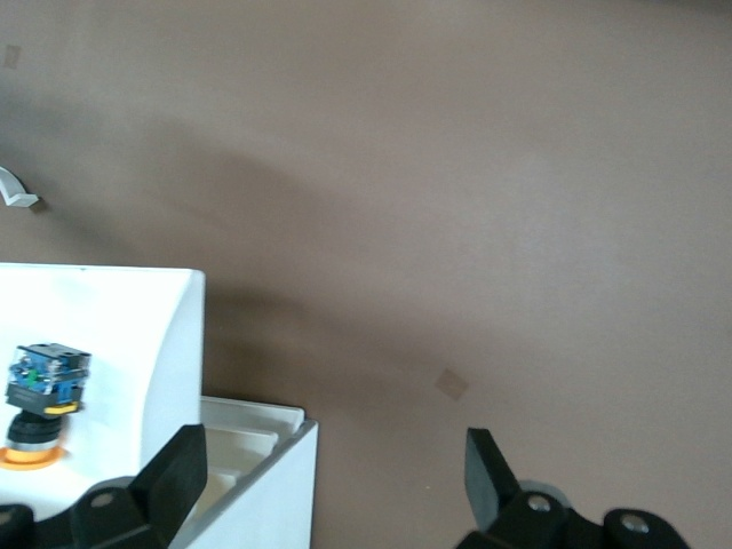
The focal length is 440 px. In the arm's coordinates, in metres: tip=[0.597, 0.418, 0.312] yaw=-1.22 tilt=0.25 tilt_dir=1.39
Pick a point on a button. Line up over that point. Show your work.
Button: pixel (40, 395)
Going straight down, the gripper lands at: (421, 334)
Error right in the image ≈ -0.227 m
Error up in the image ≈ -0.015 m
Image right, in the arm's axes = (cos(yaw), sin(yaw)) = (cos(-1.22), sin(-1.22)) = (0.344, -0.939)
Image up, in the arm's axes = (-sin(yaw), cos(yaw)) = (0.939, 0.344)
Move = error right · image right + error up · image up = -0.227 · (0.344, -0.939) + (-0.015) · (0.939, 0.344) = (-0.092, 0.208) m
Target = tip + move = (0.597, 0.418) + (-0.092, 0.208) = (0.505, 0.626) m
Distance to move = √((-0.092)² + 0.208²) = 0.227 m
Already lined up (within 0.02 m)? 0.227 ≥ 0.02, so no
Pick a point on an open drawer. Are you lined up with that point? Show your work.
Open drawer: pixel (268, 490)
Going straight down, the gripper lands at: (421, 334)
Error right in the image ≈ -0.115 m
Error up in the image ≈ -0.114 m
Image right, in the arm's axes = (cos(yaw), sin(yaw)) = (cos(-1.22), sin(-1.22)) = (0.344, -0.939)
Image up, in the arm's axes = (-sin(yaw), cos(yaw)) = (0.939, 0.344)
Move = error right · image right + error up · image up = -0.115 · (0.344, -0.939) + (-0.114) · (0.939, 0.344) = (-0.147, 0.069) m
Target = tip + move = (0.597, 0.418) + (-0.147, 0.069) = (0.450, 0.487) m
Distance to move = √((-0.147)² + 0.069²) = 0.162 m
Lined up (within 0.02 m)? 0.162 ≥ 0.02, so no
